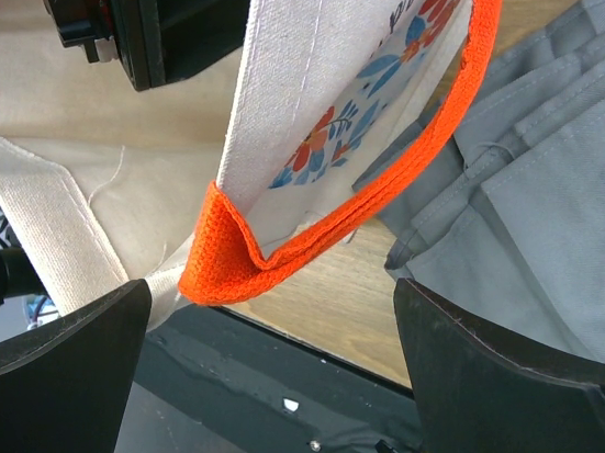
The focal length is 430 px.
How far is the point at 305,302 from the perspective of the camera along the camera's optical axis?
1.235 feet

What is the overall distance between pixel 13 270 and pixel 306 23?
0.529 m

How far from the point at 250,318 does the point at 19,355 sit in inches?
13.15

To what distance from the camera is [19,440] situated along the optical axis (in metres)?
0.074

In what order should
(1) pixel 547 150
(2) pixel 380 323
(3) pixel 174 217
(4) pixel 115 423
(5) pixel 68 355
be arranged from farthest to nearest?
1. (2) pixel 380 323
2. (1) pixel 547 150
3. (3) pixel 174 217
4. (4) pixel 115 423
5. (5) pixel 68 355

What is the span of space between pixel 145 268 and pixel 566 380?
160 mm

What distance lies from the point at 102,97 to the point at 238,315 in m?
0.238

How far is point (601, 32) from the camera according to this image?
0.239 m

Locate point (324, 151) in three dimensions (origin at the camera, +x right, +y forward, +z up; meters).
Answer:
(0.013, 0.267, 0.046)

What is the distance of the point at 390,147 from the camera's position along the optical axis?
0.325 meters

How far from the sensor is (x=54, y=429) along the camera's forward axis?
85 millimetres

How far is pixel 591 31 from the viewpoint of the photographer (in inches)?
9.56

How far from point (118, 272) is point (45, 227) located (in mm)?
32

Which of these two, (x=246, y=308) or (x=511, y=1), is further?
(x=246, y=308)

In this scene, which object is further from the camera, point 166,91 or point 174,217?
point 166,91

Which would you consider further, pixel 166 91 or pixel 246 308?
pixel 246 308

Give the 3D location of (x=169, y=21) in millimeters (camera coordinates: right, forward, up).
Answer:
(-45, 143, 69)

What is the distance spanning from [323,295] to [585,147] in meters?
0.214

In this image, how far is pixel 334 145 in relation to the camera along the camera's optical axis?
0.900 ft

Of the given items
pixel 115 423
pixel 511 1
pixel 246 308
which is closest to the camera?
pixel 115 423

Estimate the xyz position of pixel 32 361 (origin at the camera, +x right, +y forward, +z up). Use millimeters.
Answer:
(-51, 78, -25)

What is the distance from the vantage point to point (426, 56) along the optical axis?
0.962 ft

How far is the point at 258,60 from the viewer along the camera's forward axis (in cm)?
10.3
